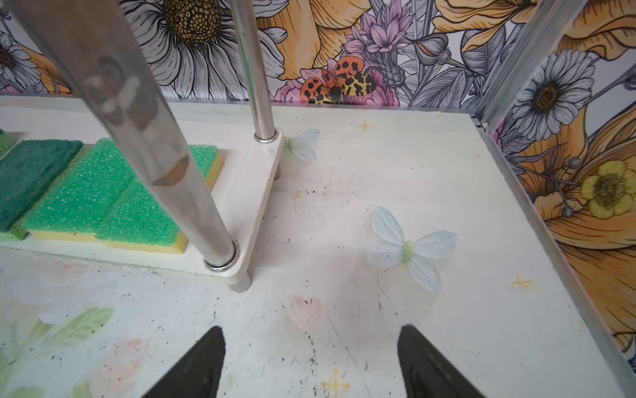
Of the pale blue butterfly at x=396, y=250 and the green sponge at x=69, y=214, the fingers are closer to the pale blue butterfly.
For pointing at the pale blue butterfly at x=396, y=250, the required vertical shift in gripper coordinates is down.
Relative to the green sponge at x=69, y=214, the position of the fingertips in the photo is lower.
